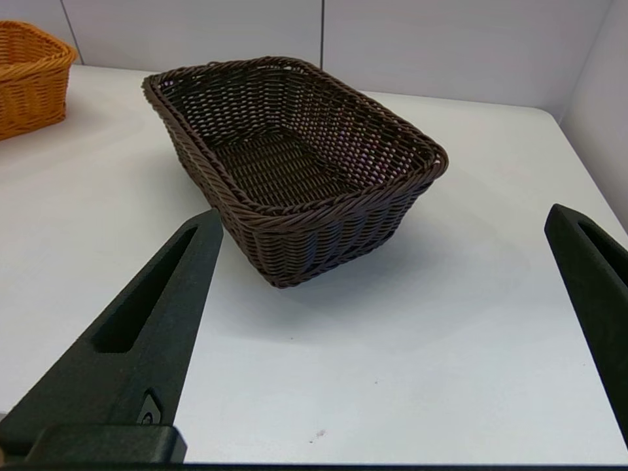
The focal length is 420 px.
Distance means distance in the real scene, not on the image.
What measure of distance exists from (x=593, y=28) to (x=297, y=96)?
505 mm

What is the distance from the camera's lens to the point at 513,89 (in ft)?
2.451

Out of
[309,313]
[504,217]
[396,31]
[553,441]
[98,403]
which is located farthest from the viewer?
[396,31]

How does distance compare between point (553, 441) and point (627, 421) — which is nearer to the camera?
point (627, 421)

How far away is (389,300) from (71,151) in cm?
50.2

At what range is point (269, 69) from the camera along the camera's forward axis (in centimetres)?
59.5

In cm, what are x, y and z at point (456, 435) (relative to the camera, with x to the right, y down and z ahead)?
(10.8, 15.2, 31.3)

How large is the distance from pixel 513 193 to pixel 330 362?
0.358m

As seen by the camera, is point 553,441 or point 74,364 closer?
point 74,364

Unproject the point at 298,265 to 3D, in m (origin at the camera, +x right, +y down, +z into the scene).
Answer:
(-0.014, 0.029, 0.403)

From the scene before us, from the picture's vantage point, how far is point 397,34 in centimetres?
71.8

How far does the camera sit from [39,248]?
0.471 metres

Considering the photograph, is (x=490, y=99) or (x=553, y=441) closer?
(x=553, y=441)

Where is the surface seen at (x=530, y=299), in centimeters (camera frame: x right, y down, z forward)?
(22.0, 6.6, 41.4)

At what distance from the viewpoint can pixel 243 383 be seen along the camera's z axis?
1.146 ft

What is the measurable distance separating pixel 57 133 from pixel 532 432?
0.721 m

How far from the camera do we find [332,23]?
722 mm

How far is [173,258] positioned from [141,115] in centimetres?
68.8

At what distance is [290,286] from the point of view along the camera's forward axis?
428mm

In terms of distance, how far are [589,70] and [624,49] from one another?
0.310 ft

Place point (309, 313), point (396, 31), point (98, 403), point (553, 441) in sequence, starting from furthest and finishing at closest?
1. point (396, 31)
2. point (309, 313)
3. point (553, 441)
4. point (98, 403)

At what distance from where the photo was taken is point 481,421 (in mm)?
320

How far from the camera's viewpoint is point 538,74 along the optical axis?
2.370 feet
